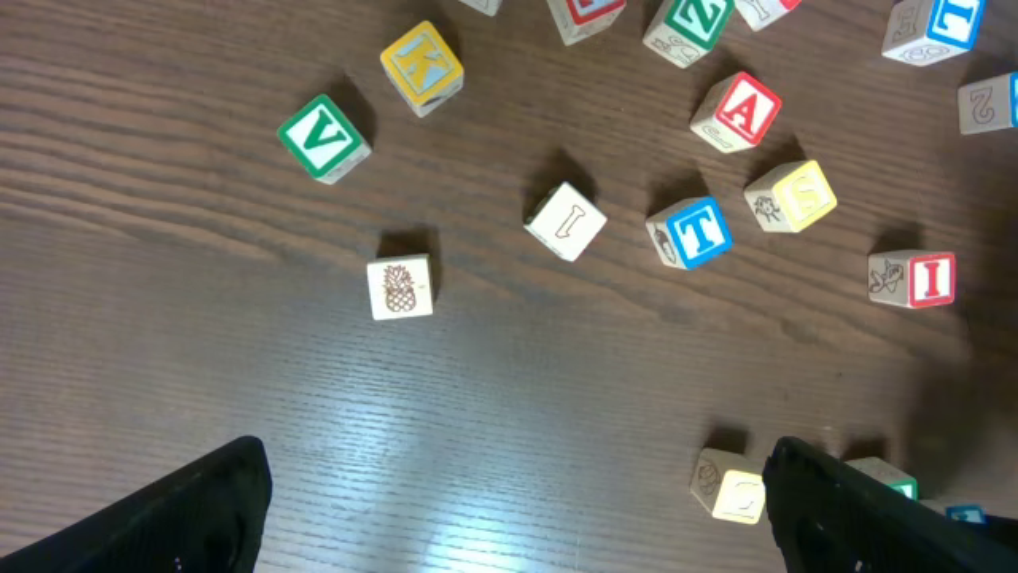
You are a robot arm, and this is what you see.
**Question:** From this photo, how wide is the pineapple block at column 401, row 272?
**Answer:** around 0.031 m

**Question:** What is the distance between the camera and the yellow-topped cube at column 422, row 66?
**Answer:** around 0.250 m

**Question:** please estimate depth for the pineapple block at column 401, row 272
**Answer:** around 0.261 m

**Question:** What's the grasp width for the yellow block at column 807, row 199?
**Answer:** around 0.029 m

